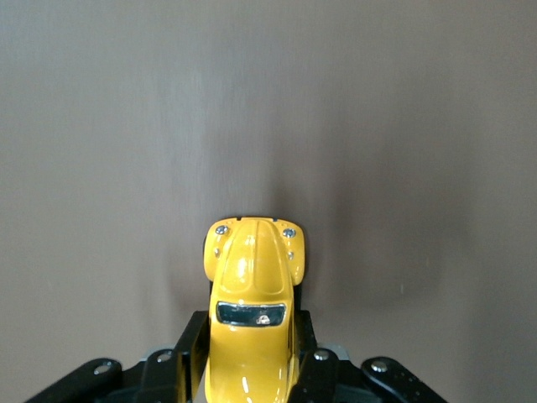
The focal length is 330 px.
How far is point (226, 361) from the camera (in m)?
0.13
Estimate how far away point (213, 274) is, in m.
0.15
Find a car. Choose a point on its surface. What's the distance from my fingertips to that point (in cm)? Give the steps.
Where the fingertips would meet: at (250, 328), depth: about 16.4 cm
Car: at (254, 255), depth: about 13.8 cm
Ahead = object depth - fingertip depth = 13.8 - 16.4 = -2.6 cm
Right of the fingertips: about 0.3 cm
Down from the fingertips: about -4.1 cm
Straight-line distance = sqrt(ahead^2 + right^2 + down^2) = sqrt((-2.6)^2 + 0.3^2 + (-4.1)^2) = 4.9 cm
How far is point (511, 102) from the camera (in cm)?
15.4
